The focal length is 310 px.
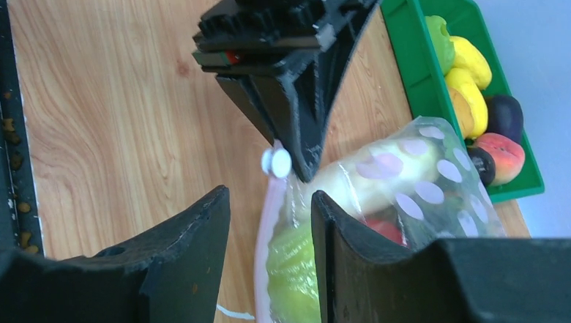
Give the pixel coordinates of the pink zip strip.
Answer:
(268,225)

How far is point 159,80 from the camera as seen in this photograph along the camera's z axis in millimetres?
261

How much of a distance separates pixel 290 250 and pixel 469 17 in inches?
24.44

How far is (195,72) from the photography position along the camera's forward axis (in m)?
0.282

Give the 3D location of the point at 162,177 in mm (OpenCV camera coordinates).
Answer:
(-94, 12, 240)

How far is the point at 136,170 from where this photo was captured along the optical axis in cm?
23.1

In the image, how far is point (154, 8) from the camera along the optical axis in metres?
0.277

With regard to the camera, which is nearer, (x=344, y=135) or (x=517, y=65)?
(x=344, y=135)

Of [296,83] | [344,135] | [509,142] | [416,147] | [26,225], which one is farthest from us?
[509,142]

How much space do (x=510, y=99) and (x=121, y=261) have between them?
2.019 ft

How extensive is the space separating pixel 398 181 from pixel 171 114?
202 millimetres

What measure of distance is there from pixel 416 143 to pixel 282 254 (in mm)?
182

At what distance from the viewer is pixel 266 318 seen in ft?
0.668

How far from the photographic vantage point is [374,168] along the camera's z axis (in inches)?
10.99

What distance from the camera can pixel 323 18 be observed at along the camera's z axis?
11.2cm

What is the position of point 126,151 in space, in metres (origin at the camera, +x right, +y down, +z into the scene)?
(-0.118, -0.007, 0.230)

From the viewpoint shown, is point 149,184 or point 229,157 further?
point 229,157

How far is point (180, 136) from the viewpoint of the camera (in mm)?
257
